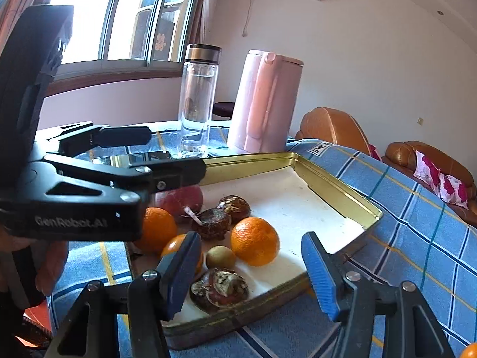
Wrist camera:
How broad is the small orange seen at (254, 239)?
Approx. 4.4 cm.
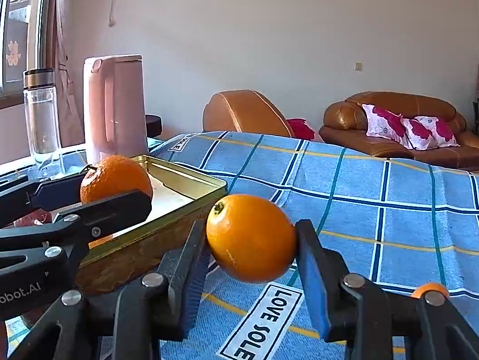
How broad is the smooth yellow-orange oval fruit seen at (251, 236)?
Approx. 3.4 cm.
